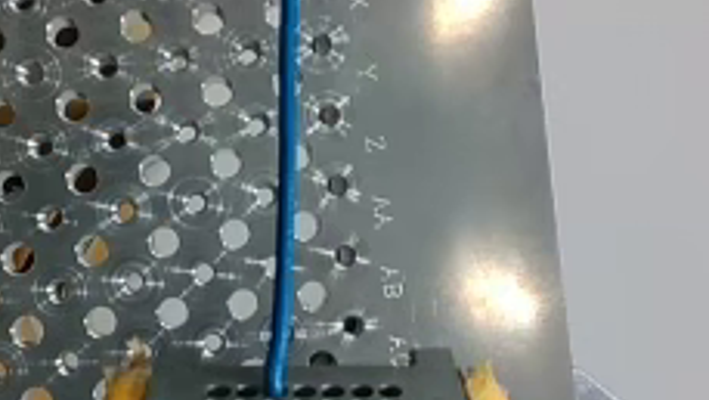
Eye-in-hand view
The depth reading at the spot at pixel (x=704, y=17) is 30.2 cm.
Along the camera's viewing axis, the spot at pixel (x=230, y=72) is 26.2 cm out.
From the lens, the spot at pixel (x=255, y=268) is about 25.9 cm away.
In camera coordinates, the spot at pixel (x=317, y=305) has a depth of 26.1 cm.
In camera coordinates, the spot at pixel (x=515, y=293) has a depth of 27.0 cm.
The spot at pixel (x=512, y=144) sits 27.3 cm from the camera.
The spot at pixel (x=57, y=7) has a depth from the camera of 25.6 cm.
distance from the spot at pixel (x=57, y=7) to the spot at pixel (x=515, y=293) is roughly 15.1 cm
